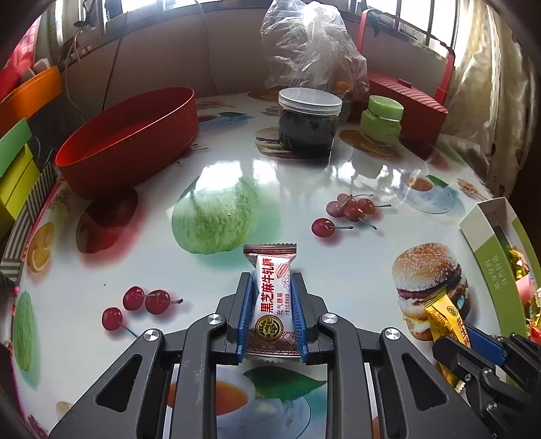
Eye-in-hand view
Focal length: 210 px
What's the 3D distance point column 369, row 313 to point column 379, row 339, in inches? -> Roughly 2.2 in.
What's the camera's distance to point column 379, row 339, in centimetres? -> Roughly 6.5 cm.
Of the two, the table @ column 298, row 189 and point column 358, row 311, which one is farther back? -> The table @ column 298, row 189.
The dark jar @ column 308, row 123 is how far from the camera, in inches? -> Roughly 7.7 in.
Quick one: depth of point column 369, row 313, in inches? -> Roughly 4.6 in.
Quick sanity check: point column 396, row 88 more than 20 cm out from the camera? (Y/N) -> Y.
